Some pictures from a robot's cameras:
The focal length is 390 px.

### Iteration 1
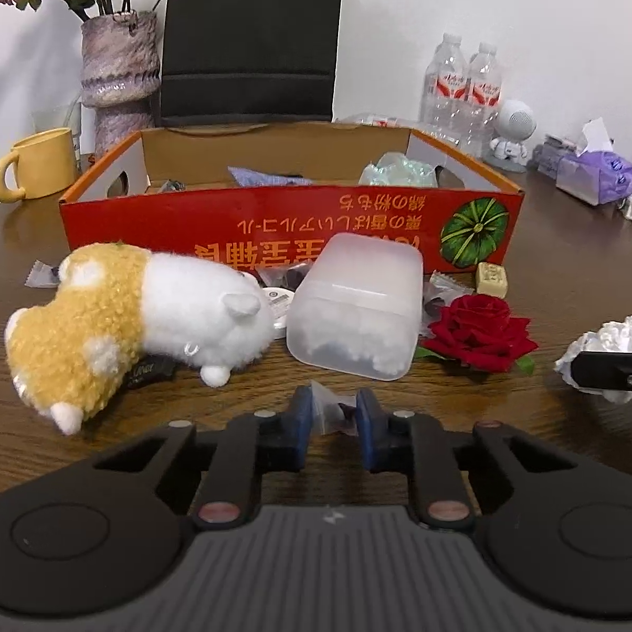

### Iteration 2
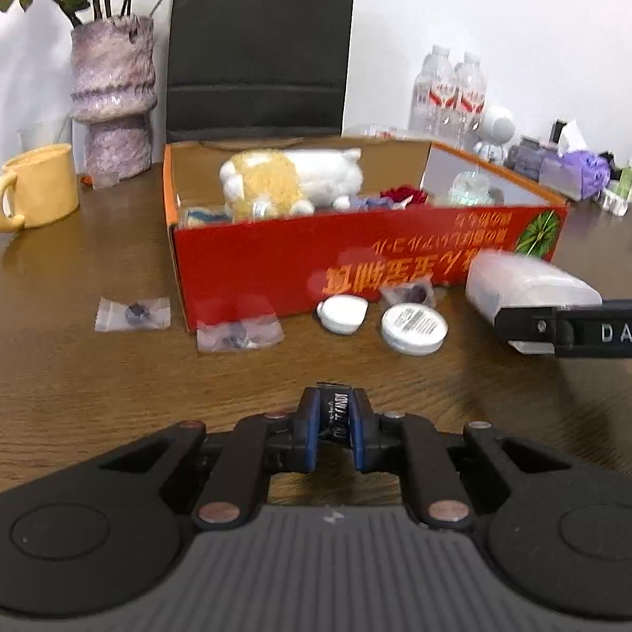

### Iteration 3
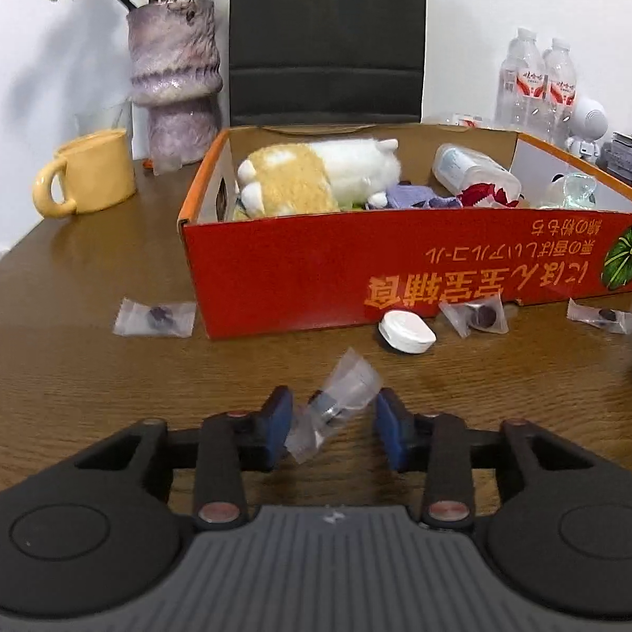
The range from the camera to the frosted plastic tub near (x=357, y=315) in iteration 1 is 18.8 cm.
